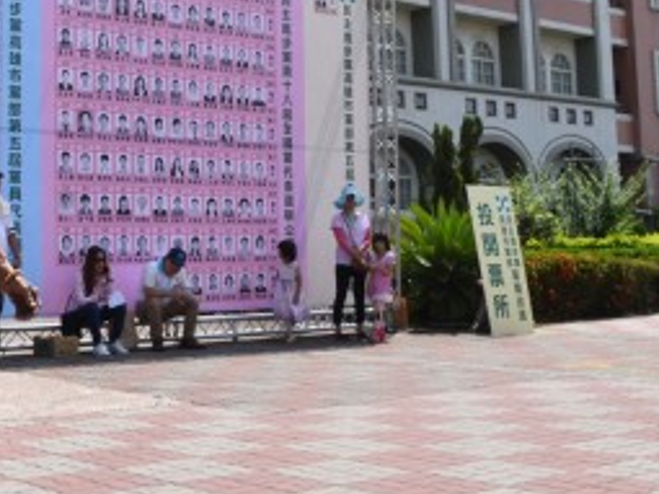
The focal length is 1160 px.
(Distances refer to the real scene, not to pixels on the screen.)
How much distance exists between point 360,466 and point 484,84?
2731 cm

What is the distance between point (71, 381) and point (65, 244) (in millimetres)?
2413

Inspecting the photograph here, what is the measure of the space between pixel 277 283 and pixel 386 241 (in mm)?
1544

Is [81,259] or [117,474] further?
[81,259]

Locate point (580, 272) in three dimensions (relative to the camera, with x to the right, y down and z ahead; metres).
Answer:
(3.71, 0.36, 17.73)

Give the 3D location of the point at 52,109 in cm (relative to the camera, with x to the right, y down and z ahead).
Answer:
(-274, -135, 1121)

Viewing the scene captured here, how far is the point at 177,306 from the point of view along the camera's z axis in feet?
40.3

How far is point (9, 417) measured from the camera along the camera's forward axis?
7281mm

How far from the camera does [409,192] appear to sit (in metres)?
30.6

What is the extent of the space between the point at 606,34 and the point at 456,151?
15.8 metres

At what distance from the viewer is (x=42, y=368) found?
1034cm

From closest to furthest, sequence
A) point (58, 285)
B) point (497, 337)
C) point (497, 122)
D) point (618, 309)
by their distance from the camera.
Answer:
point (58, 285)
point (497, 337)
point (618, 309)
point (497, 122)

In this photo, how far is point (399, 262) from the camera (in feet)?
48.3

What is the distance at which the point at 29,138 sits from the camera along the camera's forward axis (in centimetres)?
1104

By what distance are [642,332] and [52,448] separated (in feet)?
34.5

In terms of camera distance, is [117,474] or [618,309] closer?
[117,474]

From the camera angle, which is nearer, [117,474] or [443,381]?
[117,474]

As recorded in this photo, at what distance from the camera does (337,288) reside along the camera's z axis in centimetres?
1362

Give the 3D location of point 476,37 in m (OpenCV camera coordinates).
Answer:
(4.11, -5.86, 32.42)

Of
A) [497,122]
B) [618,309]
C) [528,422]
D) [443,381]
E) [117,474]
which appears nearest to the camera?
[117,474]

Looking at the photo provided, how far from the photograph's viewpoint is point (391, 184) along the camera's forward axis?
1499 centimetres

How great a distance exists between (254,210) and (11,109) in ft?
10.4

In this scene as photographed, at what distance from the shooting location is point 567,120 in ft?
108
